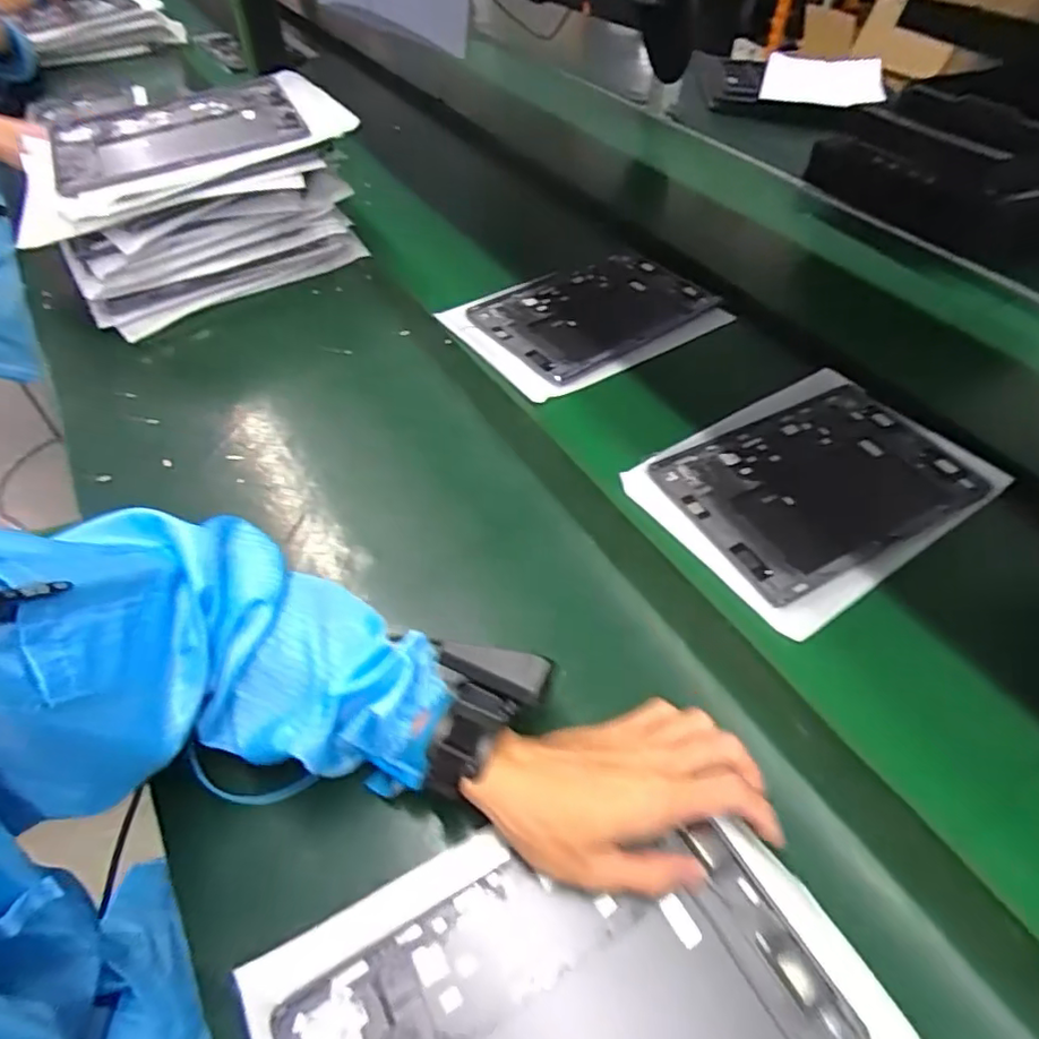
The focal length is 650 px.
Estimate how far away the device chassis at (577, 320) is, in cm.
74.8
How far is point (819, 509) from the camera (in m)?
0.561
